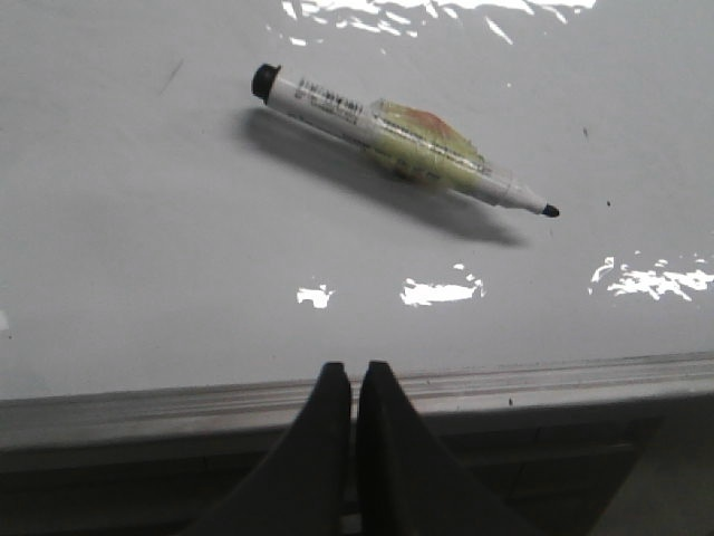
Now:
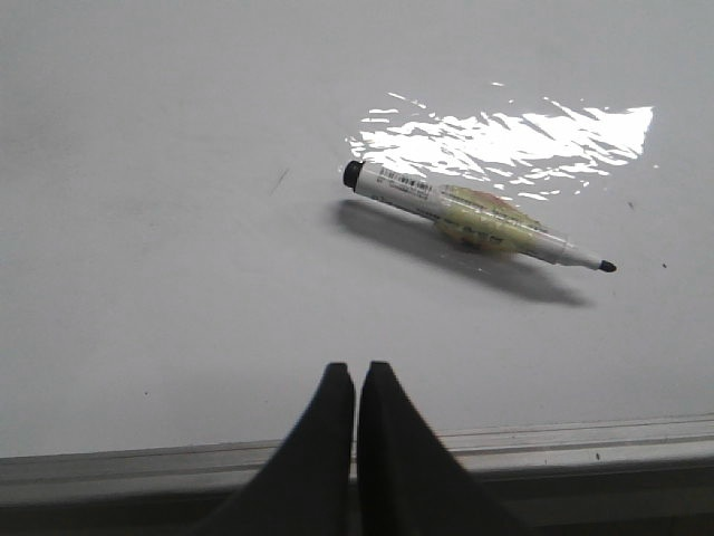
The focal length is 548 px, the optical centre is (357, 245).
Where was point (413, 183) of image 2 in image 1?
[340, 101]
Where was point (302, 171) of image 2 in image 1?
[202, 65]
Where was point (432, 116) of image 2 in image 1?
[370, 3]
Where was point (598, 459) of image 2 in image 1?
[510, 404]
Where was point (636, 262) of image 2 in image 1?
[580, 199]
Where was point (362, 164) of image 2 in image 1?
[276, 70]
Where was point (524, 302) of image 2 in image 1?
[456, 240]
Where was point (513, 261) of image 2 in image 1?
[448, 195]
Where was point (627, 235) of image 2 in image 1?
[574, 167]
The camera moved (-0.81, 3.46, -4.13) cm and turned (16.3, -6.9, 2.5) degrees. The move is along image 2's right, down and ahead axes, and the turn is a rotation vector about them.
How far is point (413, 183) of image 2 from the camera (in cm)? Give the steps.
Match in image 1: (340, 101)
Lens distortion: small
Without the rotation = (340, 101) rotated by (-16.3, 6.9, -2.5) degrees = (403, 259)
Parallax in y = 259 - 183 = 76 px
Pixels from centre = 259 - 245 = 14 px
Depth = (focal length * move down - pixels from centre * move ahead) / parallax = (548 * 3.46 - 14 * (-4.13)) / 76 = (1896.08 - (-57.82)) / 76 = 1953.9 / 76 = 25.7 cm
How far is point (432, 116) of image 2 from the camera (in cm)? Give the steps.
Match in image 1: (370, 3)
Lens distortion: small
Without the rotation = (370, 3) rotated by (-16.3, 6.9, -2.5) degrees = (427, 170)
Parallax in y = 170 - 116 = 54 px
Pixels from centre = 170 - 245 = -75 px
Depth = (focal length * move down - pixels from centre * move ahead) / parallax = (548 * 3.46 - (-75) * (-4.13)) / 54 = (1896.08 - 309.75) / 54 = 1586.33 / 54 = 29.4 cm
